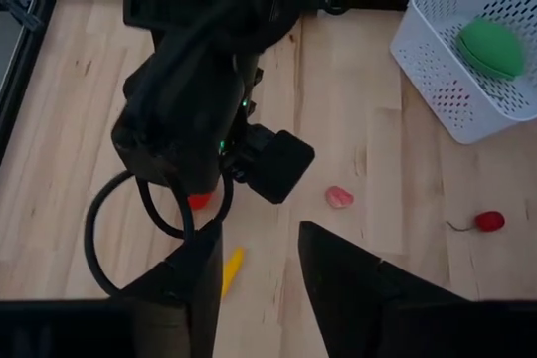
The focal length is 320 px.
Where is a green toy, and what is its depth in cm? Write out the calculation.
Position in the image: (491, 48)
Edges: (460, 33), (523, 64)
Apparent size = √((523 - 460)² + (64 - 33)²) = 70 px
Actual size ≈ 8.4 cm
Distance = focal length × actual size / apparent size = 320 × 8.4 / 70 = 38.4 cm
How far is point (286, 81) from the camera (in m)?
0.452
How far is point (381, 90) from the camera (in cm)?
44.1
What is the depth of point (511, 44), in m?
0.401
